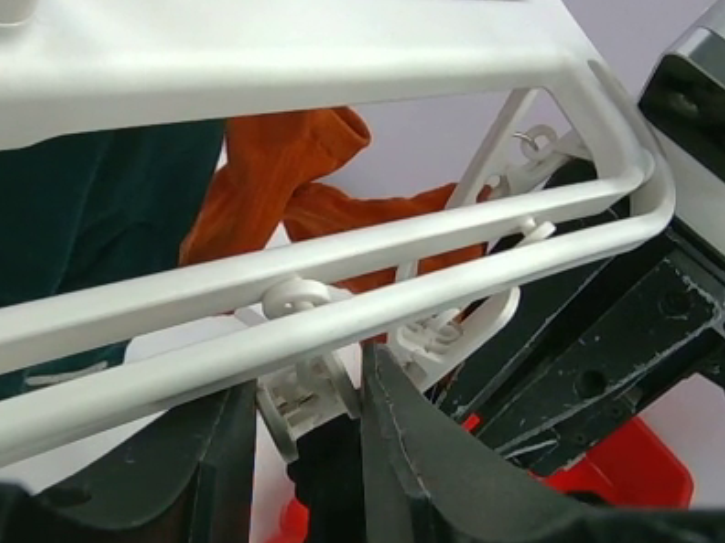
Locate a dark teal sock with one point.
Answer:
(19,227)

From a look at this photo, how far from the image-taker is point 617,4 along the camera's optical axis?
0.641 m

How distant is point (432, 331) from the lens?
0.199 meters

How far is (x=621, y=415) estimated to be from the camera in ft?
0.807

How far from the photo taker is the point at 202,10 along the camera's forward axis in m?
0.125

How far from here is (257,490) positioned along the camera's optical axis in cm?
54.1

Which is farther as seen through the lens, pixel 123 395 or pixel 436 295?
pixel 436 295

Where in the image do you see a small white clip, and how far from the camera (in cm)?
[302, 397], 15.1 cm

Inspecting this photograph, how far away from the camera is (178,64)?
11.6cm

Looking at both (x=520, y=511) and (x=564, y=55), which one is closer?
(x=520, y=511)

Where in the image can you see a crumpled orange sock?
(282, 180)

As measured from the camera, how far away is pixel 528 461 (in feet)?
0.813

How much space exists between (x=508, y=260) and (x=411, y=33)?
0.053 meters

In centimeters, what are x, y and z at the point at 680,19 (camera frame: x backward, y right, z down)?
(-62.7, 26.8, -21.5)

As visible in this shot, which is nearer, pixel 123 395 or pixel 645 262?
pixel 123 395

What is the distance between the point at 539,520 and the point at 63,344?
0.254 ft

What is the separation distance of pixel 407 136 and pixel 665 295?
0.597 m

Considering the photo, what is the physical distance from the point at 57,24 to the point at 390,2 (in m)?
0.077

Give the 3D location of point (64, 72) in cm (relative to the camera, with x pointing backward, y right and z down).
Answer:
(-10.3, -4.5, -3.0)

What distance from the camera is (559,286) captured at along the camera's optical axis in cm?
21.7
